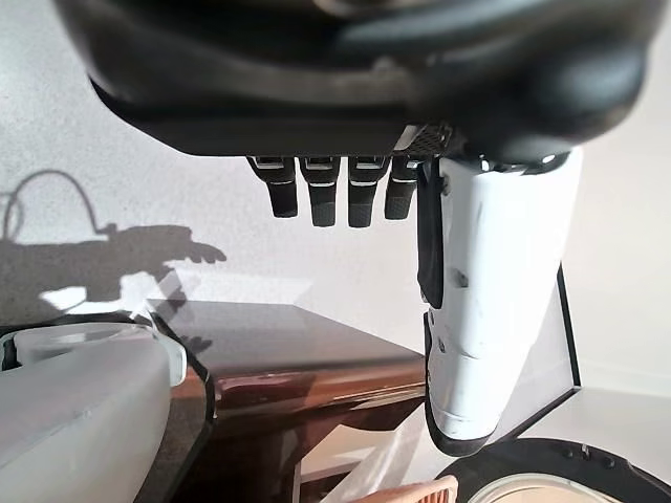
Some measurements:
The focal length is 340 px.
I'd like the distance from the camera to the spot at [307, 363]. No need to be exact. -> 11 inches
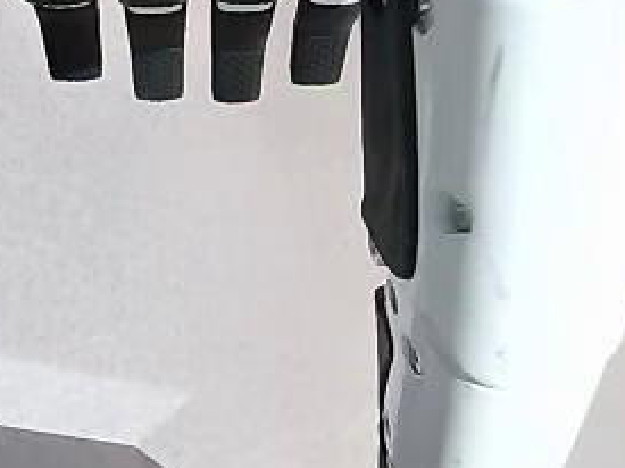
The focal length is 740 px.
I'd like the distance from the camera to the spot at [207, 360]. No need to be exact. -> 23 inches
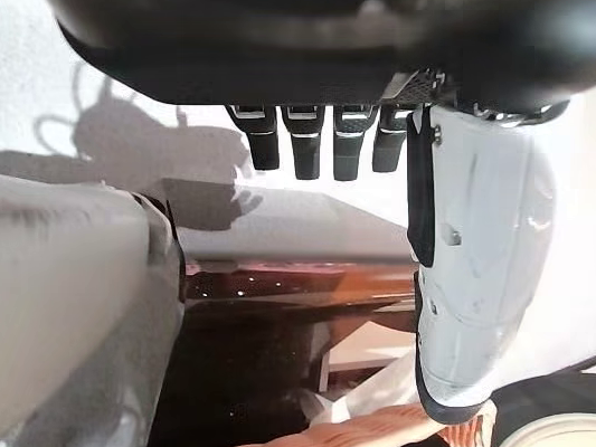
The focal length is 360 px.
I'd like the distance from the camera to the spot at [17, 81]. No need to be exact. -> 16 inches
